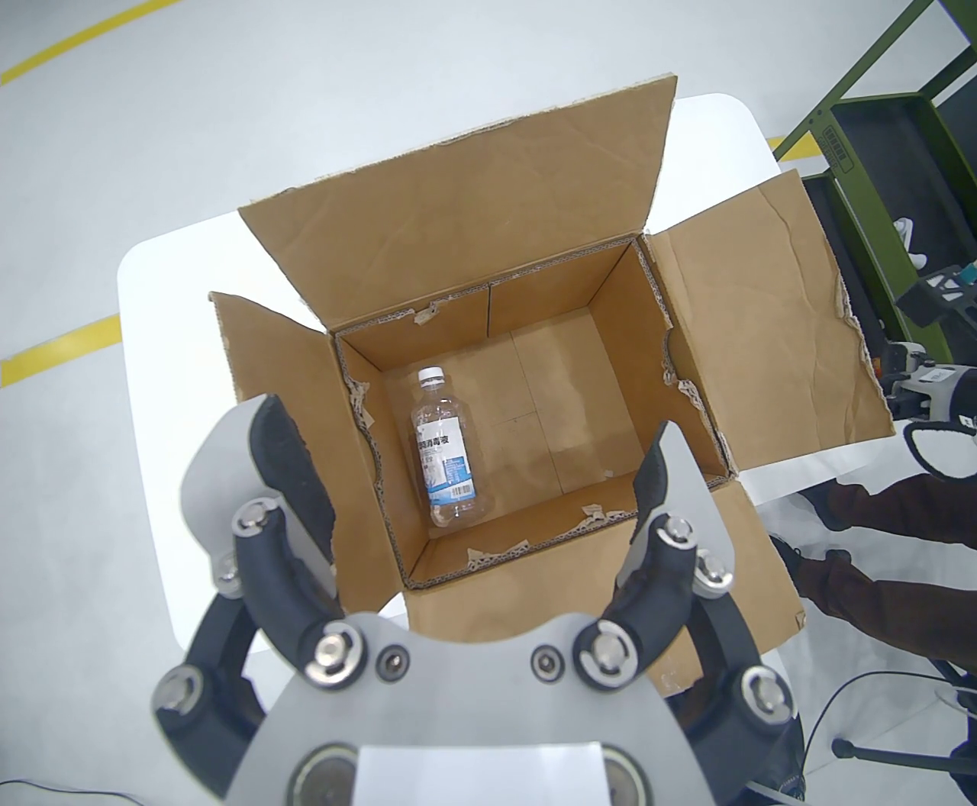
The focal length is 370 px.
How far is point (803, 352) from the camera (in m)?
0.284
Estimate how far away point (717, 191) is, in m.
0.508
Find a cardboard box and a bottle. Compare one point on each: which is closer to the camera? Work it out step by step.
Cardboard box: at (497, 256), depth ≈ 30.8 cm
Bottle: at (443, 429), depth ≈ 40.1 cm
Compare the depths: 30.8 < 40.1
Closer to the camera: cardboard box
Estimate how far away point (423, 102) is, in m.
1.203
